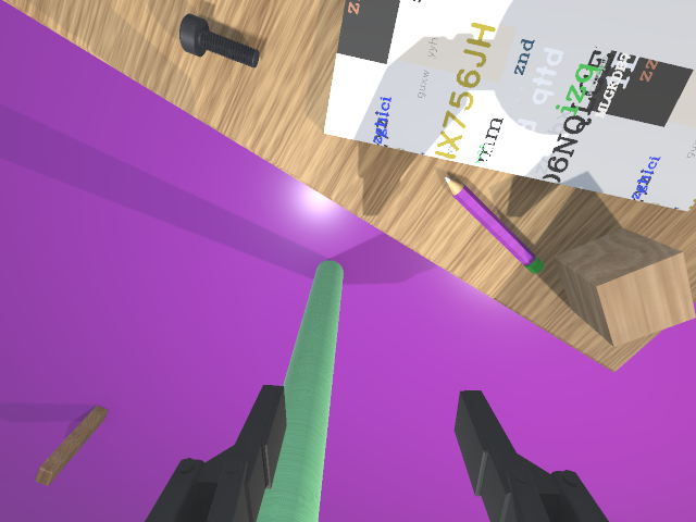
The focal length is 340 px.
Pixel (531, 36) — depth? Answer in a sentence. From where the picture was taken, pixel (531, 36) is about 187 mm away.
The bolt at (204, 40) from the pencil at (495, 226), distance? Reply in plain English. Straight-line distance, the bolt at (204, 40) to the pencil at (495, 226): 205 mm.
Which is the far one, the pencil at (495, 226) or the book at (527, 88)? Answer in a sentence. As for the pencil at (495, 226) and the book at (527, 88), the farther away is the pencil.
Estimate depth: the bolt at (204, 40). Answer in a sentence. From the viewpoint of this photo, the bolt at (204, 40) is 189 mm away.
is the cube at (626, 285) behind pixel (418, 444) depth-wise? nope
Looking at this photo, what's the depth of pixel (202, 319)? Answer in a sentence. Pixel (202, 319) lies at roughly 1219 mm from the camera.
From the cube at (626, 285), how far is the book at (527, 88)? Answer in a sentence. A string stretched from the cube at (626, 285) to the book at (527, 88) would measure 127 mm.
